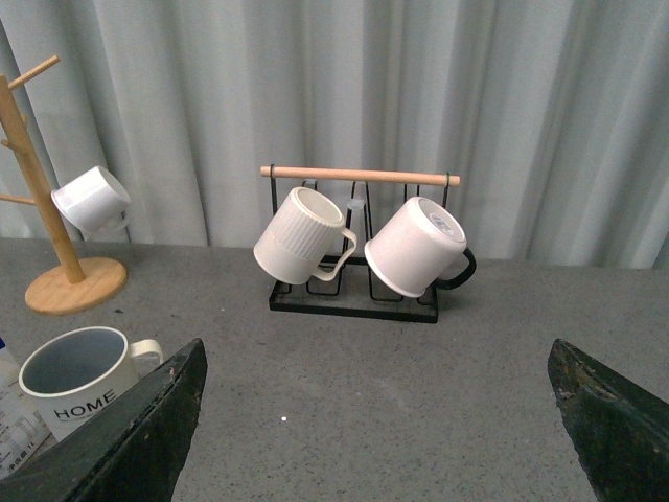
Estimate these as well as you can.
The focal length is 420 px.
Point x=319, y=39: less than 30 cm from camera? no
Determine whether point x=378, y=58 or point x=112, y=339 is closer to the camera. point x=112, y=339
Estimate the true distance between point x=160, y=56 and point x=494, y=303. 56.3 cm
